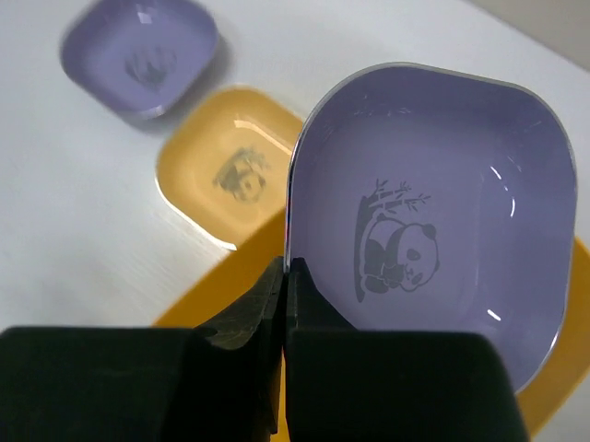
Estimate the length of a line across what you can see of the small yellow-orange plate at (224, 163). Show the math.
Actual size ~ 14.3 cm
Edges: (190, 218), (279, 105)
Apparent size = sqrt((279 - 190)**2 + (218 - 105)**2) = 144 px
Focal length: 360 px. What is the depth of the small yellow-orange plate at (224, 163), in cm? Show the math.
Distance = focal length * actual size / apparent size = 360 * 14.3 / 144 = 35.8 cm
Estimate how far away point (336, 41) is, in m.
0.403
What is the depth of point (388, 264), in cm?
17.6
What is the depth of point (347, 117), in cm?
17.1
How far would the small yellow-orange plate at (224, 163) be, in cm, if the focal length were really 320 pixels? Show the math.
Distance = focal length * actual size / apparent size = 320 * 14.3 / 144 = 31.8 cm
